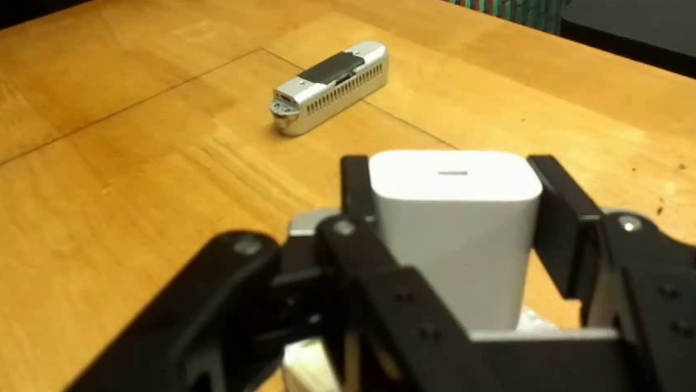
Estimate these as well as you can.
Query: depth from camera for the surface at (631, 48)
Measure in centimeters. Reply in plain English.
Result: It's roughly 38.9 cm from the lens.
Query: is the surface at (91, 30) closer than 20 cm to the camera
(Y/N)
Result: N
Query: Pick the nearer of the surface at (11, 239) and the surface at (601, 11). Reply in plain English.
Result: The surface at (11, 239) is closer to the camera.
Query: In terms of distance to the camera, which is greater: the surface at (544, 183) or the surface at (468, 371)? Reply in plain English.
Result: The surface at (544, 183) sits farther back.
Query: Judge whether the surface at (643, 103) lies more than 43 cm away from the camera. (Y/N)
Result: N
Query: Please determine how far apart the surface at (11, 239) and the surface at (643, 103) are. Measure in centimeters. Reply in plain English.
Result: My estimate is 34.3 cm.
